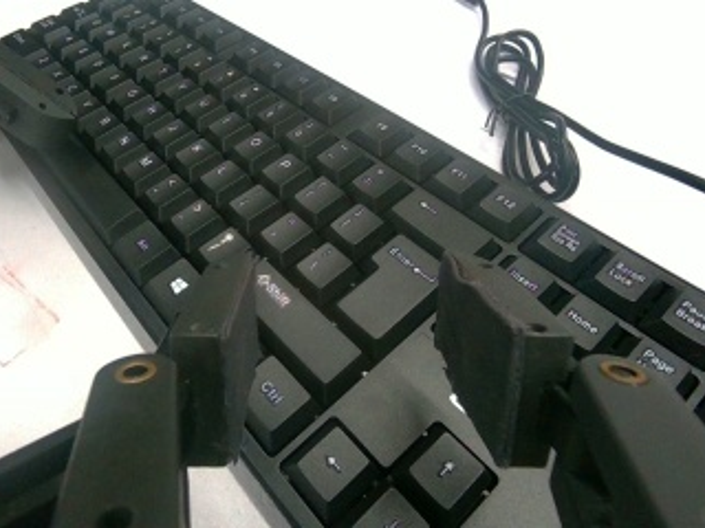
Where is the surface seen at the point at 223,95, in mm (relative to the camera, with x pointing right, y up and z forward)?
(-58, 75, 208)

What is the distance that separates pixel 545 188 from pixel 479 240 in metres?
0.054

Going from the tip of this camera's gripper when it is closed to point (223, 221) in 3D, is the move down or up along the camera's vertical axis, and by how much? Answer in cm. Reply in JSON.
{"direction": "up", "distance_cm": 2.2}

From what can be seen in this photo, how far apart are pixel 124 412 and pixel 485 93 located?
229 millimetres

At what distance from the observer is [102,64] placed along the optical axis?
22.6 centimetres

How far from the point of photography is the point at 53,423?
5.47 inches

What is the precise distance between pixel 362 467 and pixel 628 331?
82 mm

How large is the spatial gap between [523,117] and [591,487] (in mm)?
173

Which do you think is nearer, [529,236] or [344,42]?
[529,236]

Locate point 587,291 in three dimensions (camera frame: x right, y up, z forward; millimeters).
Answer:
(68, -8, 148)

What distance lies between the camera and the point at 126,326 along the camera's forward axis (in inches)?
6.31

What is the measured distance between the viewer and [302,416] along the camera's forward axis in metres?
0.125

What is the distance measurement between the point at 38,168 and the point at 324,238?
0.131m

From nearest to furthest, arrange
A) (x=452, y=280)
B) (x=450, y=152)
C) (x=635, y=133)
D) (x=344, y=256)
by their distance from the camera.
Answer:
(x=452, y=280)
(x=344, y=256)
(x=450, y=152)
(x=635, y=133)

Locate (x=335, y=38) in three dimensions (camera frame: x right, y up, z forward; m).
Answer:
(-0.010, 0.129, 0.273)

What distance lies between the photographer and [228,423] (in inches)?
2.89

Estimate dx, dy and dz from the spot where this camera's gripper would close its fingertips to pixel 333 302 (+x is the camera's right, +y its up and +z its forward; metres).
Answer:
(-0.004, -0.005, 0.034)

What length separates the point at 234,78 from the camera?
214 mm

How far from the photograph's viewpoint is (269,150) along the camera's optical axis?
0.183 meters

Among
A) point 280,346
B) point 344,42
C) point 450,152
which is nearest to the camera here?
point 280,346

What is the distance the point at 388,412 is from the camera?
126mm

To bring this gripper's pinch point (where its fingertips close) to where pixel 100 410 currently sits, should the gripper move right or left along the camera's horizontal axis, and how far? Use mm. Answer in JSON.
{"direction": "left", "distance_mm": 30}

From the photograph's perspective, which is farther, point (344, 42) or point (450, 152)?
point (344, 42)

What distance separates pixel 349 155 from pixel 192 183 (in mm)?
61

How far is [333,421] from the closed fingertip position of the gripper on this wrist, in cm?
3.7

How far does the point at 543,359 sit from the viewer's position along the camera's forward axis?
0.240ft
